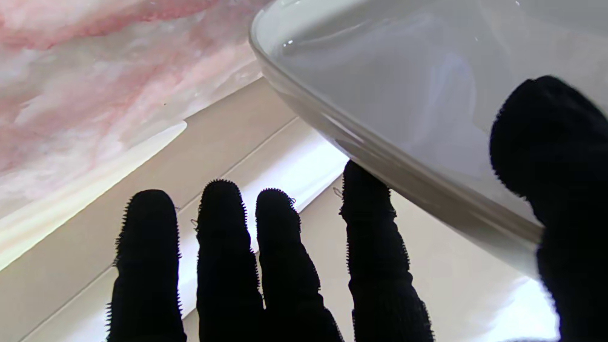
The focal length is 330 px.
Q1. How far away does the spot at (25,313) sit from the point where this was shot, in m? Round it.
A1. 0.27 m

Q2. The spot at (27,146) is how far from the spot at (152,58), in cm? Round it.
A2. 11 cm

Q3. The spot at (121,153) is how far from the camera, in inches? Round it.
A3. 13 in

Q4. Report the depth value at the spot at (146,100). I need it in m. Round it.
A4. 0.29 m

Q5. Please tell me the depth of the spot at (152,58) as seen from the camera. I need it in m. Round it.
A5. 0.25 m

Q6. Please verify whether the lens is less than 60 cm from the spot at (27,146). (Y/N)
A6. Y

